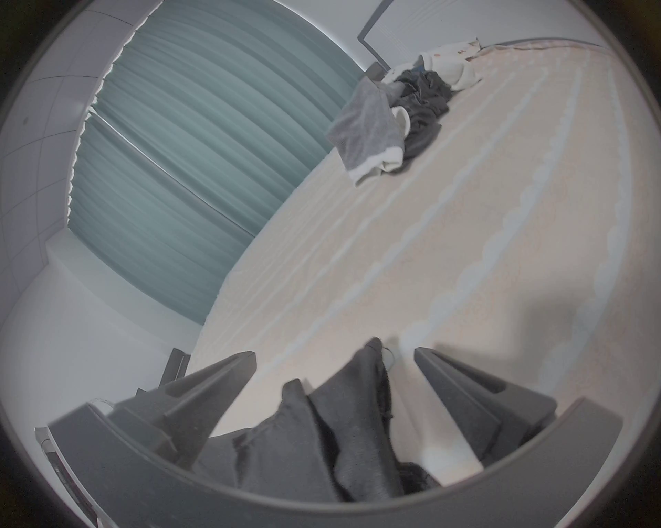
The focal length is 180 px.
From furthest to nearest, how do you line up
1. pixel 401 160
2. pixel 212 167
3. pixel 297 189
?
pixel 212 167, pixel 297 189, pixel 401 160

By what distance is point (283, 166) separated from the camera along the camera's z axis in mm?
1302

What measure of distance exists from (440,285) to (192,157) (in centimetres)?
178.4

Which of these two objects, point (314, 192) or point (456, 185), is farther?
point (314, 192)

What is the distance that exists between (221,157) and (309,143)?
0.72 m

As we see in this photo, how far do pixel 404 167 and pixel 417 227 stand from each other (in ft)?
0.47

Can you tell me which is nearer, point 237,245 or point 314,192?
point 314,192

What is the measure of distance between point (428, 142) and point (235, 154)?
4.815 ft

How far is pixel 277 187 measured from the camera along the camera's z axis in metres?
1.39

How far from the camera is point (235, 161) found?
47.10 inches

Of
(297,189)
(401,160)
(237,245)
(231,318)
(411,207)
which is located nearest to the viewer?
(411,207)

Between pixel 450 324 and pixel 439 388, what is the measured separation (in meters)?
0.05

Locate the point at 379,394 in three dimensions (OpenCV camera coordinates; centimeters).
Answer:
(3.4, 8.9, 10.3)

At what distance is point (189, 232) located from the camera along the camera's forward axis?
4.687 ft

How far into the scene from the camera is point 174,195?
1213mm

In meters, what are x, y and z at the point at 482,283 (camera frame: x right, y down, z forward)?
(0.101, 0.012, 0.096)

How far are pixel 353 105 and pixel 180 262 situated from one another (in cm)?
211.7

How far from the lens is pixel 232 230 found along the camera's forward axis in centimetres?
151.3

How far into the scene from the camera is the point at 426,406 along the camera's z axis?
82 mm

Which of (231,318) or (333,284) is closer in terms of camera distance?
(333,284)

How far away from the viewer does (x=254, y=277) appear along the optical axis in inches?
21.80

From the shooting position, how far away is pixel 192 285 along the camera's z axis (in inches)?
69.15

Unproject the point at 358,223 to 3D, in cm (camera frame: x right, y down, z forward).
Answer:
(4.2, -5.9, 25.4)
